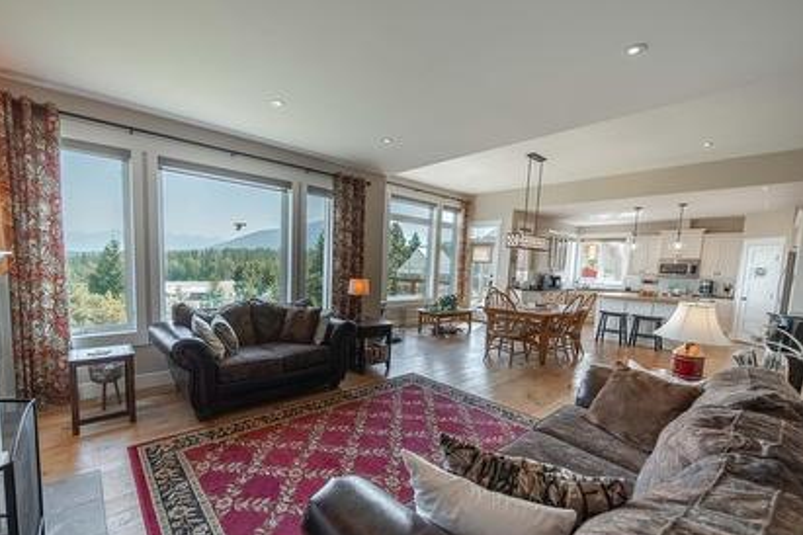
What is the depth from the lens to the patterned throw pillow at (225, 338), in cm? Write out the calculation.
Opposite edges: (214, 317), (236, 352)
Physical size parallel to the image plane ≈ 36.0 cm
Size in the image = √((236 - 214)² + (352 - 317)²) = 41 px
Focal length ≈ 370 px
Distance from the camera = focal length × physical size / size in the image = 370 × 36.0 / 41 = 324.9 cm
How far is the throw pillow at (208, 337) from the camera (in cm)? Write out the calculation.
Opposite edges: (191, 319), (225, 356)
Physical size parallel to the image plane ≈ 40.5 cm
Size in the image = √((225 - 191)² + (356 - 319)²) = 50 px
Distance from the camera = focal length × physical size / size in the image = 370 × 40.5 / 50 = 299.7 cm
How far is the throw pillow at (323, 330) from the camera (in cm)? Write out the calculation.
Opposite edges: (327, 311), (318, 345)
Physical size parallel to the image plane ≈ 34.9 cm
Size in the image = √((327 - 318)² + (345 - 311)²) = 35 px
Distance from the camera = focal length × physical size / size in the image = 370 × 34.9 / 35 = 368.9 cm
